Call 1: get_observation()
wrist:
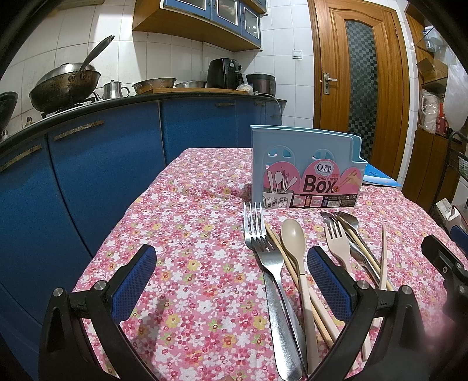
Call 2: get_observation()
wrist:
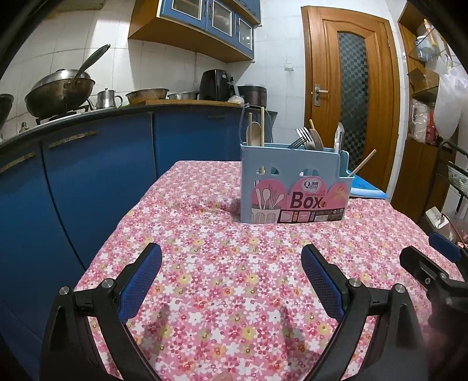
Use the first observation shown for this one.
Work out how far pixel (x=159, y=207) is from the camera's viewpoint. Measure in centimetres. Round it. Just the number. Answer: 26
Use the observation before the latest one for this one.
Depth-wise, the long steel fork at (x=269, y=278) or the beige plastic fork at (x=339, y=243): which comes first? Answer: long steel fork
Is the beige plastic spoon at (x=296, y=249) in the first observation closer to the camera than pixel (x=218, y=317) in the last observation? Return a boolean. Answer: False
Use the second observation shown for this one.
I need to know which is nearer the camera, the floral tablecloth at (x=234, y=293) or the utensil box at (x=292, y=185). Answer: floral tablecloth
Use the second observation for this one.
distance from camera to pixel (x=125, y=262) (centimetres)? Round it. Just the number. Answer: 17
